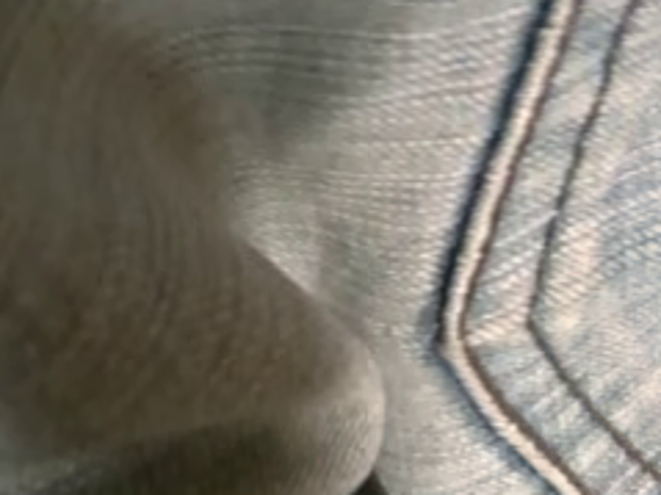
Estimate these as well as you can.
the spot at pixel (360,67) observed depth	0.117 metres
estimated depth of the spot at pixel (145,6)	0.100 metres
the spot at pixel (286,150) depth from viewpoint	0.118 metres
the spot at pixel (178,95) z distance from camera	0.106 metres
the spot at pixel (230,103) distance to camera	0.111 metres
